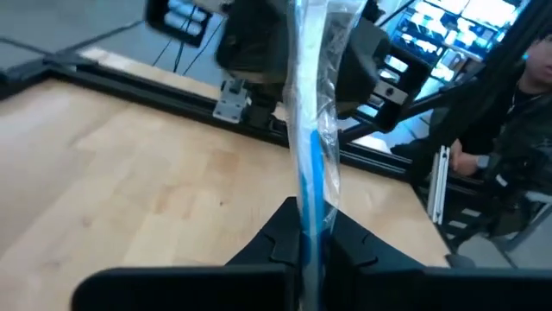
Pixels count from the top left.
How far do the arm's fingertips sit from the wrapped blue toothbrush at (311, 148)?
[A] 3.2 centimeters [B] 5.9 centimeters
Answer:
A
